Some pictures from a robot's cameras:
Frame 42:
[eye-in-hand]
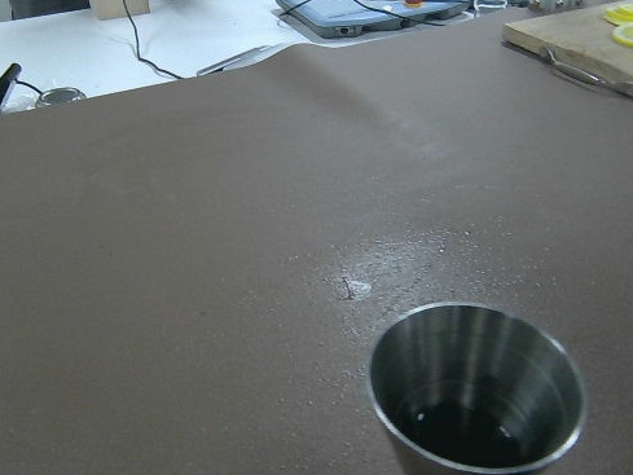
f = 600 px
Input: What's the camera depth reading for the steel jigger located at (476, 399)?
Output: 0.158 m
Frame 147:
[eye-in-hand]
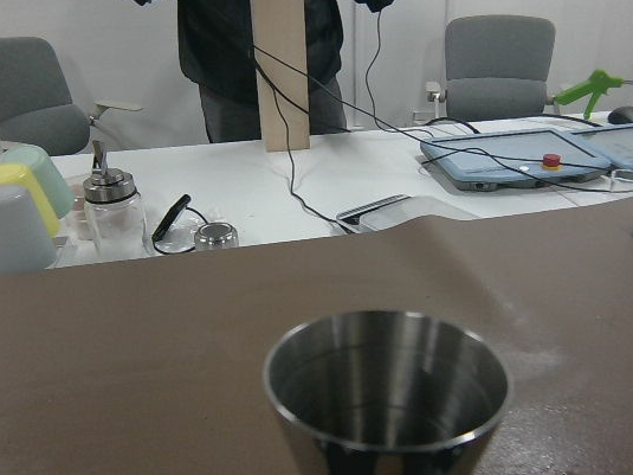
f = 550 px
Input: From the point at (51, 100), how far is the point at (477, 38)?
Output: 1.660 m
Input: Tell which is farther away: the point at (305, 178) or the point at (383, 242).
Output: the point at (305, 178)
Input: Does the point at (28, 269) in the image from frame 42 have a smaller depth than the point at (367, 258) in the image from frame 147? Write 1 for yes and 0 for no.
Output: 1
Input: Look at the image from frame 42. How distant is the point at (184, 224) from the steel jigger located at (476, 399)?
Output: 0.264 m
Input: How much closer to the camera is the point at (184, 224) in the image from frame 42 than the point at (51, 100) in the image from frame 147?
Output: 1.613 m
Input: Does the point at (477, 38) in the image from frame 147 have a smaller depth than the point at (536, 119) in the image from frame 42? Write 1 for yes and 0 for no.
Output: 0
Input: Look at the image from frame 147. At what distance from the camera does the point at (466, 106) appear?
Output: 2.310 m
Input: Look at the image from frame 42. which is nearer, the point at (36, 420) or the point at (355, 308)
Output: the point at (36, 420)
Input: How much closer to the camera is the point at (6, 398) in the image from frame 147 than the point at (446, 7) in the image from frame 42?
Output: 0.620 m
